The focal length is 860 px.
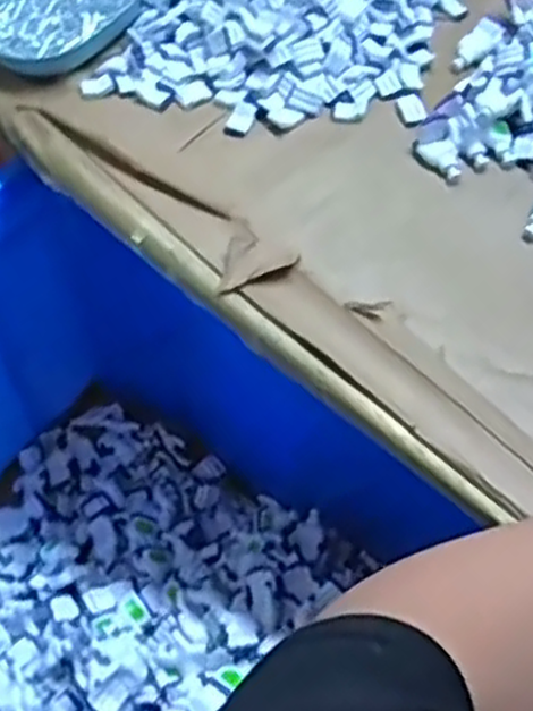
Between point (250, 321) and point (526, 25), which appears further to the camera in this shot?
point (526, 25)

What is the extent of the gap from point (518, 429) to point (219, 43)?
14.75 inches

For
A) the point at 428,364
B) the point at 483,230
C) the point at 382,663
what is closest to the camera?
the point at 382,663

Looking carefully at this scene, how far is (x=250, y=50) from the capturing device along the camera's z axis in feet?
2.099

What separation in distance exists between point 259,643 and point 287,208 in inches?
12.01

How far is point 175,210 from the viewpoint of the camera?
58.0 centimetres

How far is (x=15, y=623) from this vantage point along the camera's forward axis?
0.791 metres

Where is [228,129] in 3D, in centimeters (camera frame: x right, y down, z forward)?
(-2.8, -16.8, 62.7)

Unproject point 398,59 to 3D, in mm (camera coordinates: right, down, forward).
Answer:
(104, -232, 652)

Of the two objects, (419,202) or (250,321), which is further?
(419,202)

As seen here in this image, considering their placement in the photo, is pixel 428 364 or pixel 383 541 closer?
pixel 428 364

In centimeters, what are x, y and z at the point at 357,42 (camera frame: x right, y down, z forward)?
(7.1, -24.4, 64.9)

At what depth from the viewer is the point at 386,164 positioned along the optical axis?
613 mm

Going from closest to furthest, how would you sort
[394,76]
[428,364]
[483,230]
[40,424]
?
[428,364], [483,230], [394,76], [40,424]

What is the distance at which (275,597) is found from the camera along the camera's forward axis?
0.649 metres

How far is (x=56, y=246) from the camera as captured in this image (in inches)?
28.49

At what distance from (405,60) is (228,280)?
25.0 centimetres

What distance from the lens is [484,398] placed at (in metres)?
0.499

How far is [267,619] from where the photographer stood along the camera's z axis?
63.8 cm

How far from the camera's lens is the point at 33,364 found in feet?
2.662

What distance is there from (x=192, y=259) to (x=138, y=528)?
1.036ft

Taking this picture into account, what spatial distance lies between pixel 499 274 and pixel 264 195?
0.170 meters

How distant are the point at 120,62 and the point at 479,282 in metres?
0.325
